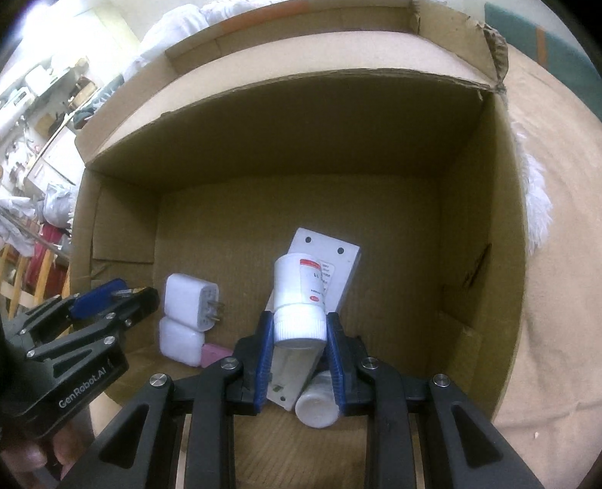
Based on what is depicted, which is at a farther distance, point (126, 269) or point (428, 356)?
point (126, 269)

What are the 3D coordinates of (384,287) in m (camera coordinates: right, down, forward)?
(0.058, 0.029, 0.153)

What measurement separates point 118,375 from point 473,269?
0.179 m

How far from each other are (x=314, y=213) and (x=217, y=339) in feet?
0.443

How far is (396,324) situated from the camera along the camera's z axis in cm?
14.7

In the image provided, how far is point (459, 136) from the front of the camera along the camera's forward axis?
0.293 ft

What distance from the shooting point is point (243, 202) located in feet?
0.632

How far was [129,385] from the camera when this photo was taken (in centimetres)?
12.3

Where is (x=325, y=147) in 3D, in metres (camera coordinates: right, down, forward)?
(0.014, -0.058, 0.132)

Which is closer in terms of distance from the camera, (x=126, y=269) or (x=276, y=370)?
(x=276, y=370)

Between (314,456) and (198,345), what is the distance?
0.135 m

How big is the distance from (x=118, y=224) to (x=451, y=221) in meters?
0.272

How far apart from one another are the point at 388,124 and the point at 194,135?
0.105 meters

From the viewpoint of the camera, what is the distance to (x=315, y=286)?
11.9 cm

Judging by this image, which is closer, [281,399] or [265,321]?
[265,321]

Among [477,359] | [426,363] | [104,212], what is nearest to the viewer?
[477,359]

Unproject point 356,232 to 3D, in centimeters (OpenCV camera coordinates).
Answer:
(3.9, -0.8, 16.3)

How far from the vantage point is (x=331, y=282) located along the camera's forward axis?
0.463ft

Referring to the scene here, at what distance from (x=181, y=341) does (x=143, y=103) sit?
0.824ft

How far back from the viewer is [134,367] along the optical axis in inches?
5.98

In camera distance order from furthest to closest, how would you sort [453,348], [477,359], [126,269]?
[126,269] → [453,348] → [477,359]

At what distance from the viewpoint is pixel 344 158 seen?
143 mm

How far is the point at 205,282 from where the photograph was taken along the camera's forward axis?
0.585 feet
